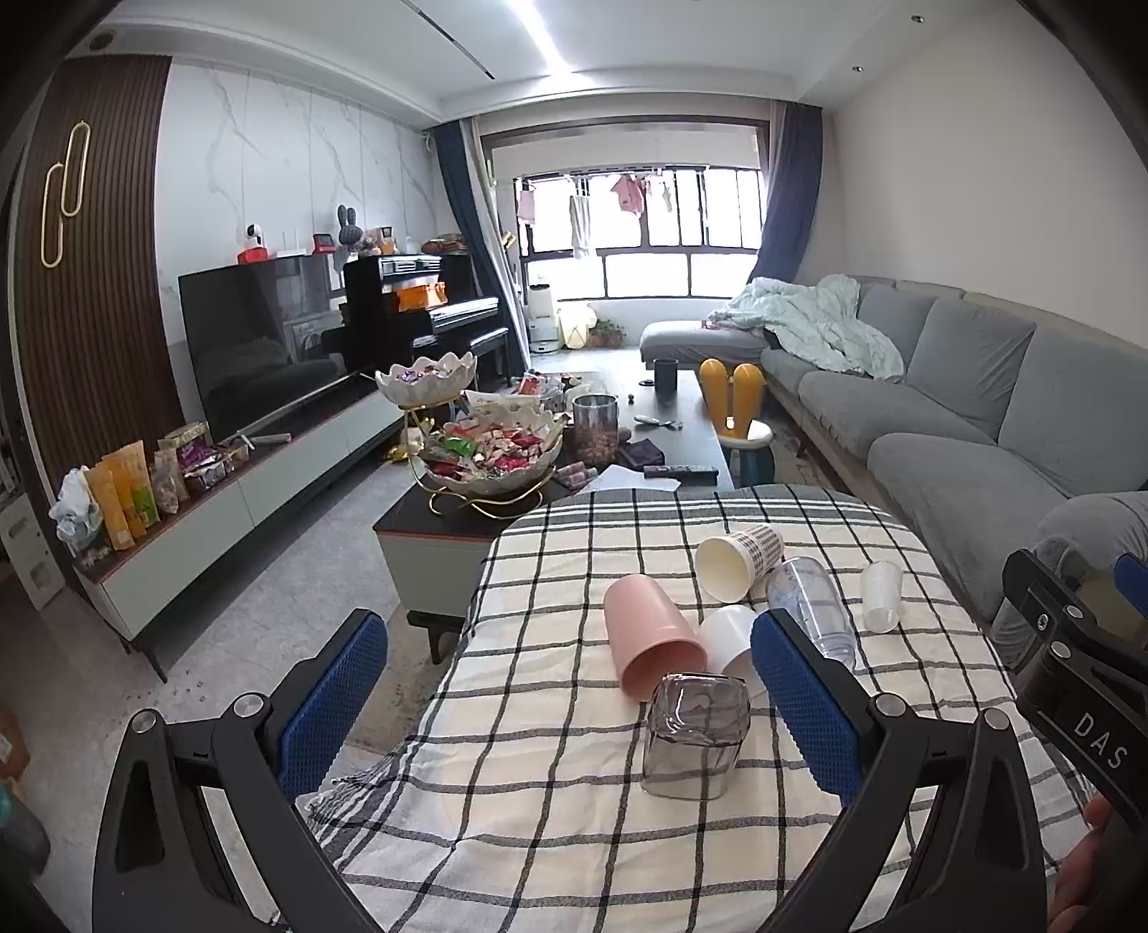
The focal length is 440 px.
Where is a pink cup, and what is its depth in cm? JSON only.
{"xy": [655, 643], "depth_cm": 31.2}
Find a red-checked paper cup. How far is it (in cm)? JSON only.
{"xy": [731, 562], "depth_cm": 42.3}
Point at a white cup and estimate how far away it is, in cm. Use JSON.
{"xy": [882, 578], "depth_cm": 36.9}
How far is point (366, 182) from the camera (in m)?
2.185
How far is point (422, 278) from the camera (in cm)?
265.4
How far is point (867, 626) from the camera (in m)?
0.364
